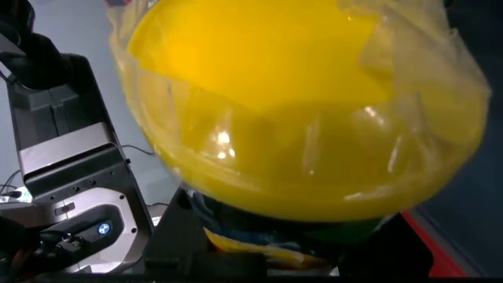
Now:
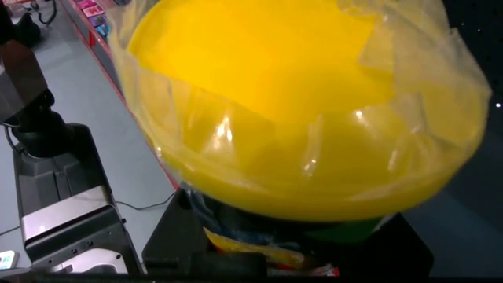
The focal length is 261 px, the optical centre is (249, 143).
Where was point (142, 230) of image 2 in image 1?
[152, 175]
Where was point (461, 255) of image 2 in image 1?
out of view
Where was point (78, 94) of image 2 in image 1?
[81, 33]
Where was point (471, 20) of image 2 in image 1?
out of view
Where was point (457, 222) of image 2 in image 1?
out of view
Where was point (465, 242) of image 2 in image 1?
out of view
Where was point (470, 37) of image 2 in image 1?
out of view
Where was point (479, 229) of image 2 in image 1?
out of view
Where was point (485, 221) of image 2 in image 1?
out of view
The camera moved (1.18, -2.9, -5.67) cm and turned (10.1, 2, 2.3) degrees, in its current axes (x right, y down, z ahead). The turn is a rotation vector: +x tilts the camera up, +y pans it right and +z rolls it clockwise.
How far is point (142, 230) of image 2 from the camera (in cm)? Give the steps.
Same point in image 1: (152, 175)
Lens distortion: small
Without the rotation = (152, 175) rotated by (-10.1, -2, -2.3) degrees = (140, 228)
Parallax in x = 140 - 142 = -2 px, too small to triangulate
Depth ≈ 124.0 cm
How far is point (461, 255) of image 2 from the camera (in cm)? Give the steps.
Same point in image 1: out of view, so can't triangulate
Depth ≈ 26.3 cm
